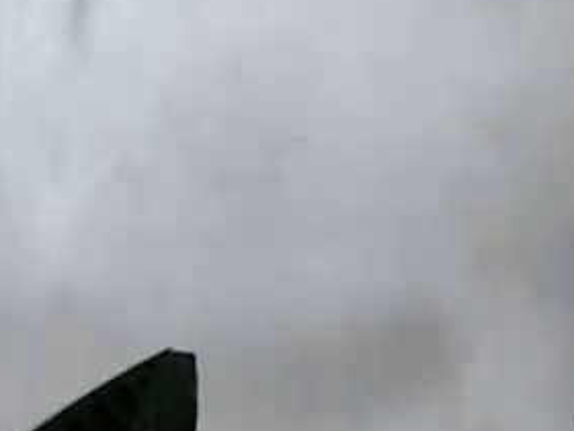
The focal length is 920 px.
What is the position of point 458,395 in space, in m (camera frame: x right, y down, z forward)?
(0.027, 0.028, 0.148)

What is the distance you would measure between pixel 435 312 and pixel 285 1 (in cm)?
6.2

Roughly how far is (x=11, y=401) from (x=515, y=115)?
97 mm

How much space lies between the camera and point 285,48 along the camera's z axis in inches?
6.52

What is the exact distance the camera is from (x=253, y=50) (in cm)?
16.6

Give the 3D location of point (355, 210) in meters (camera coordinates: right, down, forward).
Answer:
(0.012, -0.001, 0.157)

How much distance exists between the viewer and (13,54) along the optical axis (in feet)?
0.55

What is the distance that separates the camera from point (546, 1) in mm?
165

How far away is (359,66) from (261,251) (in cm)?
3.7

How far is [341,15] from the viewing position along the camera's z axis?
0.17 m

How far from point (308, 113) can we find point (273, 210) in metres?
0.02

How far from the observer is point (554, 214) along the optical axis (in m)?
0.15

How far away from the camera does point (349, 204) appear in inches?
6.19

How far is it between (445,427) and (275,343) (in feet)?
0.10

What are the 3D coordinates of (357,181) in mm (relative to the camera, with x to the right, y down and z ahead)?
(12, -6, 158)

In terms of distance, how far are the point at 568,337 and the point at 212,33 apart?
0.08 meters

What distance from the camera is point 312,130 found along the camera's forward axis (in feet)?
0.53

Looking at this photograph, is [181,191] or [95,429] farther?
[181,191]

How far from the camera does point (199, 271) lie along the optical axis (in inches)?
6.12

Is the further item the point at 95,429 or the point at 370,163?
the point at 370,163
